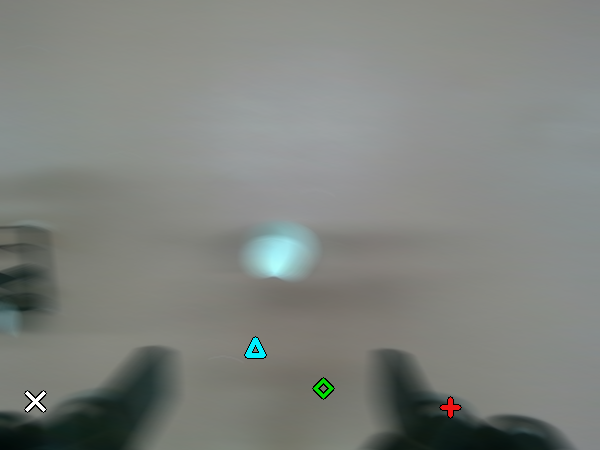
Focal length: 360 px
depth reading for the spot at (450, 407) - 106 millimeters.
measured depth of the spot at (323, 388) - 578 millimeters.
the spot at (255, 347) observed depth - 569 millimeters.
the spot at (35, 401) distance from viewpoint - 586 millimeters.
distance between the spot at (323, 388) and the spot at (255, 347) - 127 millimeters.
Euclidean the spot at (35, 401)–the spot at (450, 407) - 717 millimeters.
